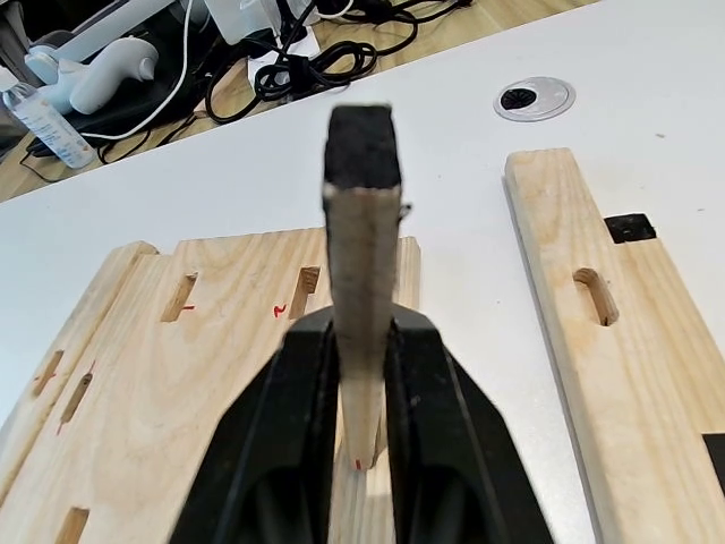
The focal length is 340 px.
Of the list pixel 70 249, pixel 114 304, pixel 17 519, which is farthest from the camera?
pixel 70 249

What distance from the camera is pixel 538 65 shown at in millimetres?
294

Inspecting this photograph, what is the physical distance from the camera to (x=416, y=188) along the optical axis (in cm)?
24.9

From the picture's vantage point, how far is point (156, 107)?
0.430m

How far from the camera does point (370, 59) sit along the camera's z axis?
1.260ft

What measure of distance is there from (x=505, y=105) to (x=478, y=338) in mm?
204

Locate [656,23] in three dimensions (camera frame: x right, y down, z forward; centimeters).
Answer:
(25.2, -23.0, 28.7)

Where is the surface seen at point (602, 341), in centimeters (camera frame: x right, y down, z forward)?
(10.1, 2.1, 14.5)

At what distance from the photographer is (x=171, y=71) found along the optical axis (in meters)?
0.450

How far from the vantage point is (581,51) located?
290 mm

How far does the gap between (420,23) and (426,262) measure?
362 mm

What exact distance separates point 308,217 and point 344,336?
19.6cm

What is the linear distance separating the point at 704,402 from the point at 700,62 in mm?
273

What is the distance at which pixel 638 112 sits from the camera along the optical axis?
0.236 m

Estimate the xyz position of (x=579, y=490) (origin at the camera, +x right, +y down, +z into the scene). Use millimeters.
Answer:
(85, 77, 135)

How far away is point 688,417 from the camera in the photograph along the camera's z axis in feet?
0.410

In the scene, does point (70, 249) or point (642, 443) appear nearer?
point (642, 443)

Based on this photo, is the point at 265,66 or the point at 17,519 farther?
the point at 265,66

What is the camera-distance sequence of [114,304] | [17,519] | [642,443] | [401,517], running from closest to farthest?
[401,517] < [642,443] < [17,519] < [114,304]

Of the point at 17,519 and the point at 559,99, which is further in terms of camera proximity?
the point at 559,99

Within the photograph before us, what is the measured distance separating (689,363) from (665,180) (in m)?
0.123

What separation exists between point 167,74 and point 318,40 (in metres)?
0.203

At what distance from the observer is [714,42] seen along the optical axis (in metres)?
0.258
